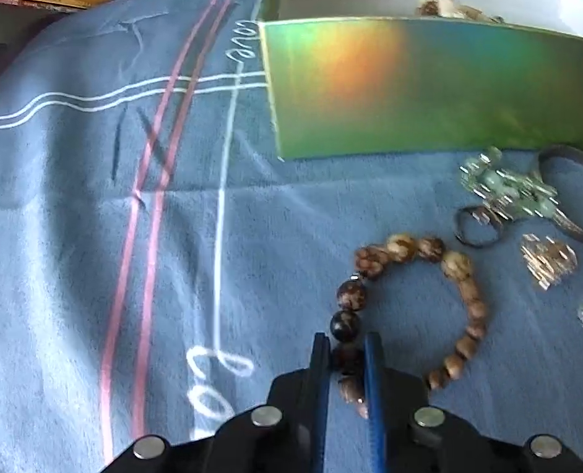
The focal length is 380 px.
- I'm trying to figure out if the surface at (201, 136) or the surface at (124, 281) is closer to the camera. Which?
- The surface at (124, 281).
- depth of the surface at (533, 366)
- 11.5 cm.
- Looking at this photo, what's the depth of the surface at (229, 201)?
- 17.1 cm.
